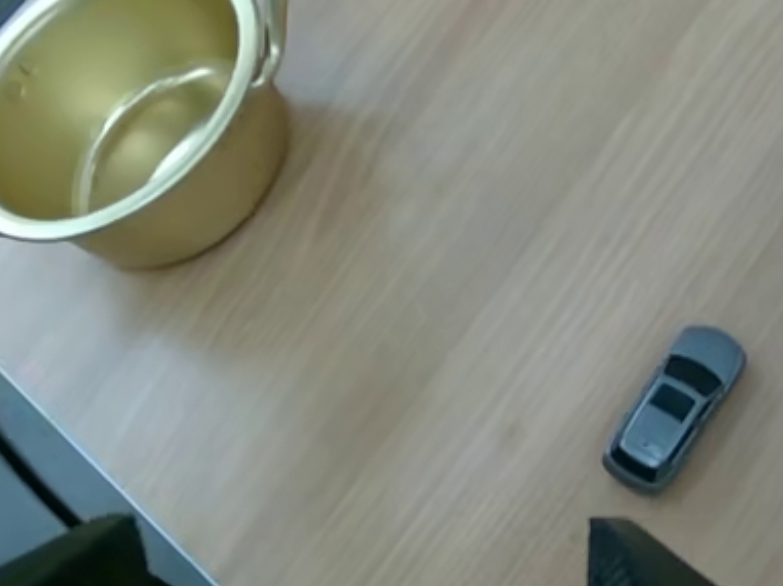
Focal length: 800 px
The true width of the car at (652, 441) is 0.025 m.
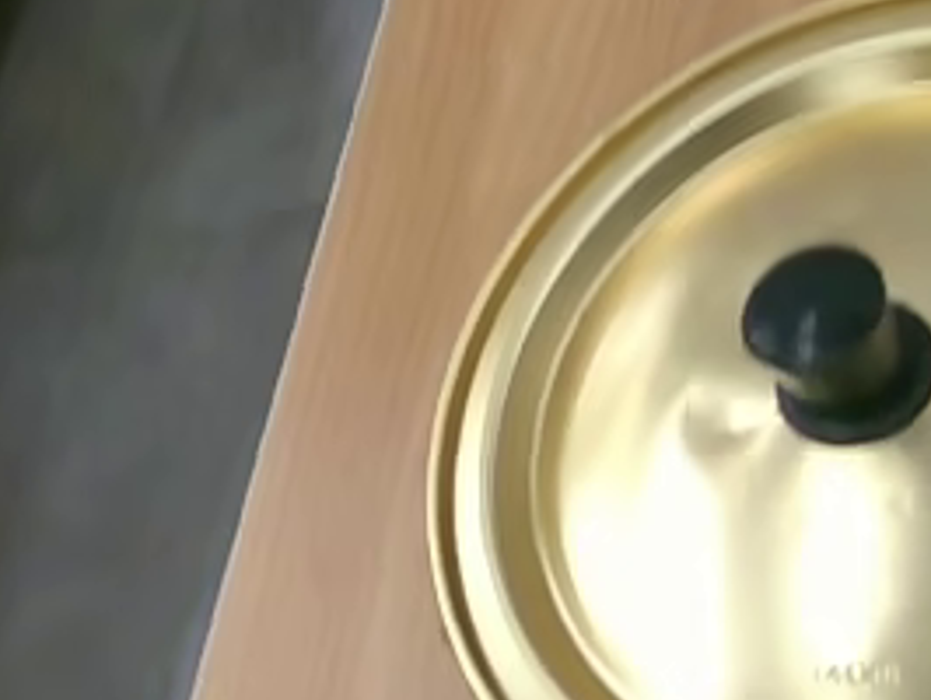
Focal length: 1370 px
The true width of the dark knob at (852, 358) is 0.022 m.
